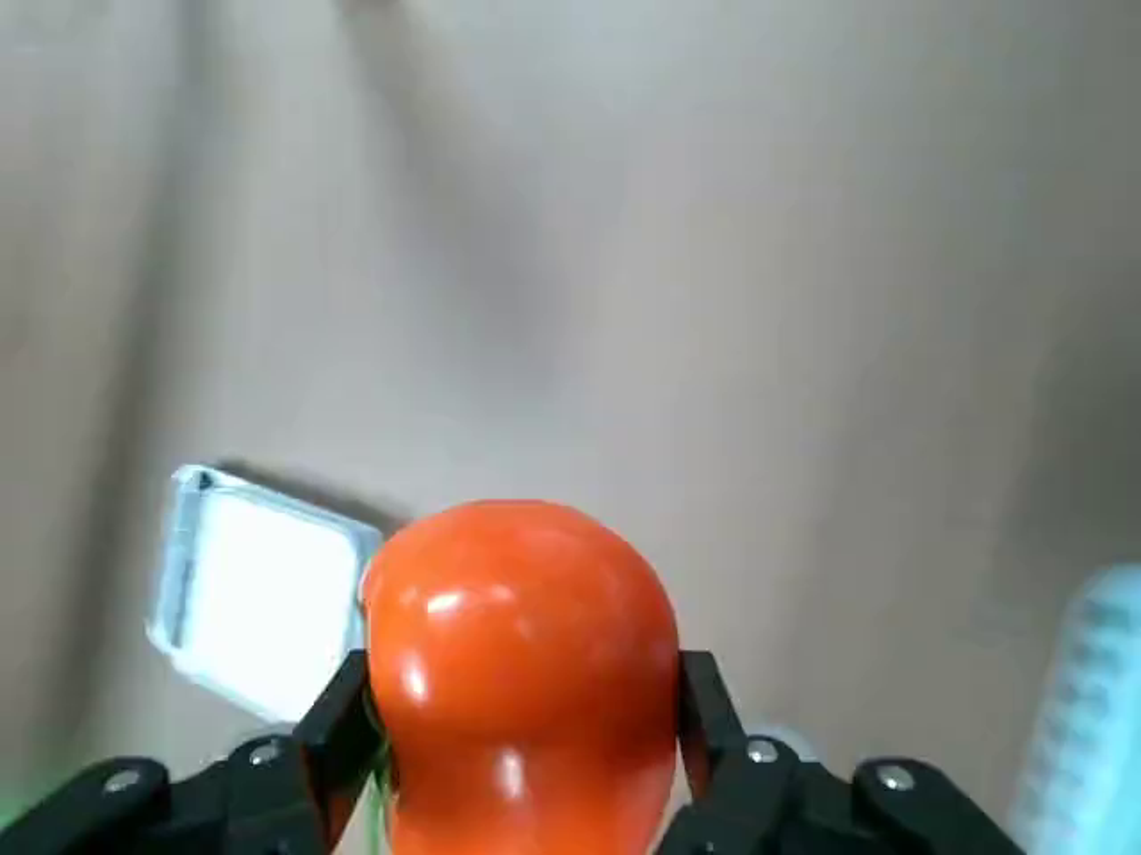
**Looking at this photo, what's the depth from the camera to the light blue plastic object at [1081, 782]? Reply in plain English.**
From the lens, the light blue plastic object at [1081, 782] is about 29.9 cm away.

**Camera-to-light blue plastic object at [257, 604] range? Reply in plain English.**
In camera coordinates, the light blue plastic object at [257, 604] has a depth of 46.6 cm.

